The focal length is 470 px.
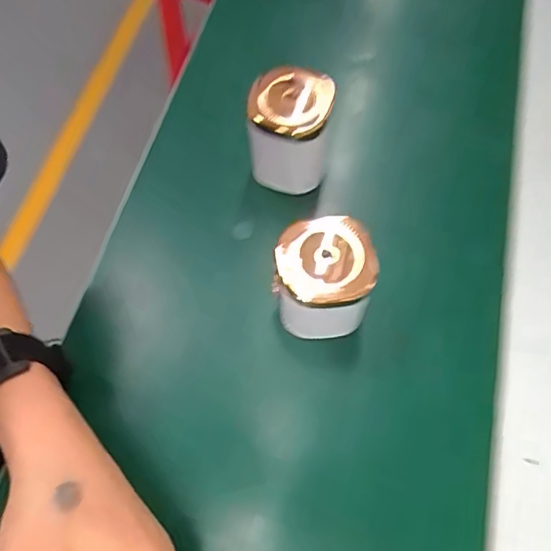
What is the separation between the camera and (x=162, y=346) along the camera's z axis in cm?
43.0

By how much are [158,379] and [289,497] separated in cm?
16.5

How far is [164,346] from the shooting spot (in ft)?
1.41

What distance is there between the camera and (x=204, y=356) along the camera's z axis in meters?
0.42

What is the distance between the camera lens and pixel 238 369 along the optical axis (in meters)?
0.42

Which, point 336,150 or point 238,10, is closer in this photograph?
point 336,150

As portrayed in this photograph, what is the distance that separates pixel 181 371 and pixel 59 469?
0.699 feet

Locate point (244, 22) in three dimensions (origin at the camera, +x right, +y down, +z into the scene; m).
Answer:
(-0.040, -0.328, 0.604)

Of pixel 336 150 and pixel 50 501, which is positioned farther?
pixel 336 150

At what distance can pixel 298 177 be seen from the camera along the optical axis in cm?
36.1

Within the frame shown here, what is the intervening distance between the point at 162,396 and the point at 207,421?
4.9cm

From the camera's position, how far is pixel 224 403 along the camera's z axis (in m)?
0.44

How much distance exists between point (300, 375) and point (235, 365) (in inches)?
2.36

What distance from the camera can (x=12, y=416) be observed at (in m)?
0.24

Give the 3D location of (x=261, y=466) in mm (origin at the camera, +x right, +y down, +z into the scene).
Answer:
(-13, 181, 442)

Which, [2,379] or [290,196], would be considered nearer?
[2,379]

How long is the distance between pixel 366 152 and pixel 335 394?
0.675 ft

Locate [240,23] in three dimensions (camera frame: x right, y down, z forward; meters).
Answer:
(-0.046, -0.329, 0.609)

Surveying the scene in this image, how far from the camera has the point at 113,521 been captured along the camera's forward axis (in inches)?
8.78

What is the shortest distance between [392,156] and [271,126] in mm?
115

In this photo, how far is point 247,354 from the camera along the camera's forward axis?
0.41 metres

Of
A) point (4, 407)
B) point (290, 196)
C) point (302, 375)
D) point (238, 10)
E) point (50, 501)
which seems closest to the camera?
point (50, 501)

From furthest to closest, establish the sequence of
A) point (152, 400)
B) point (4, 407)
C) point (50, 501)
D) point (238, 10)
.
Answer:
1. point (238, 10)
2. point (152, 400)
3. point (4, 407)
4. point (50, 501)
